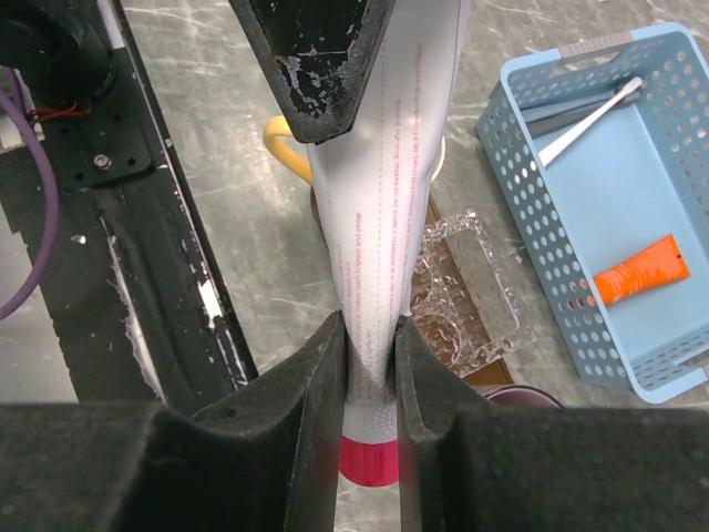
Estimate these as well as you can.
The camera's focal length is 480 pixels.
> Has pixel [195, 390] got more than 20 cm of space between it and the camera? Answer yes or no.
yes
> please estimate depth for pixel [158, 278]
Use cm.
39.7 cm
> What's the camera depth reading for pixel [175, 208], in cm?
41.0 cm
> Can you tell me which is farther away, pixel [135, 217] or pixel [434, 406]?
pixel [135, 217]
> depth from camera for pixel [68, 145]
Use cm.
40.0 cm
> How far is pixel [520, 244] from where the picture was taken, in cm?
44.7 cm
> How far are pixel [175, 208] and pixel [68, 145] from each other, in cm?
9.6 cm
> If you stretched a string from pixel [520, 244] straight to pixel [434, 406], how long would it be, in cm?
39.9 cm
